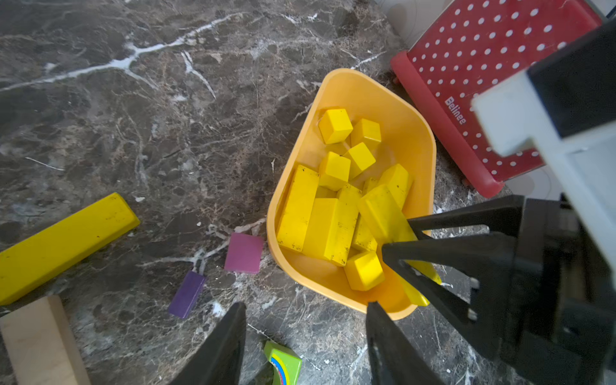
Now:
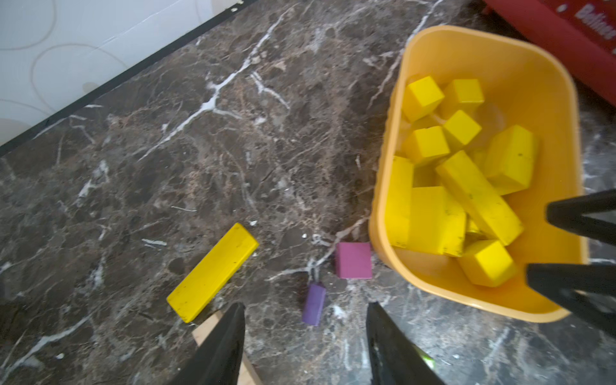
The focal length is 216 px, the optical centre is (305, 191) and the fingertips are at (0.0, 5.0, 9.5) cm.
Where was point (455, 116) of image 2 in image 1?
[357, 146]
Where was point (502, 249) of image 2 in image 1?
[377, 261]
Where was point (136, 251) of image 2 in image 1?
out of view
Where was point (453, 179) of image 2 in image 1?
[348, 197]
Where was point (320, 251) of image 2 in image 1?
[213, 242]
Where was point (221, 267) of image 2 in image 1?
[75, 239]
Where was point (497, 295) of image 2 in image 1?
[366, 296]
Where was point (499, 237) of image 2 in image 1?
[376, 251]
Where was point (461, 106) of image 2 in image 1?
[364, 140]
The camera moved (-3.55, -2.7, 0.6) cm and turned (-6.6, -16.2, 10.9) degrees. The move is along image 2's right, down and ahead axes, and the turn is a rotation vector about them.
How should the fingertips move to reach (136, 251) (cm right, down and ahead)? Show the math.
In image 1: out of view, so can't triangulate
Depth by eye ~ 22.3 cm
Right of the camera ~ -17.5 cm
Down from the camera ~ 5.8 cm
Offset = (right, down, depth) - fingertips = (-17.5, 5.8, 22.3) - (0.0, 5.0, 9.5) = (-17.5, 0.8, 12.8) cm
Between the fingers? no
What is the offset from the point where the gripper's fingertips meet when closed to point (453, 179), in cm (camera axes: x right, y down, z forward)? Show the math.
In image 1: (348, 197)
Lens distortion: small
With the camera's turn undone = (348, 197) rotated by (6.6, 16.2, -10.9) degrees = (415, 156)
Disparity in x = 415 - 453 = -38 px
Pixels from centre = 415 - 305 = 110 px
Depth = (focal length * move right - pixels from centre * move ahead) / disparity = (216 * (-3.55) - 110 * 0.6) / (-38) = (-766.8 - 66) / (-38) = -832.8 / (-38) = 21.9 cm
Right of the camera = (x - centre x) * depth / focal length = (453 - 305) * 21.9 / 216 = 15.0 cm
Down from the camera = (y - centre y) * depth / focal length = (179 - 191) * 21.9 / 216 = -1.2 cm
Offset = (right, down, depth) - fingertips = (15.0, -1.2, 21.9) - (0.0, 5.0, 9.5) = (15.0, -6.2, 12.4) cm
Between the fingers? no
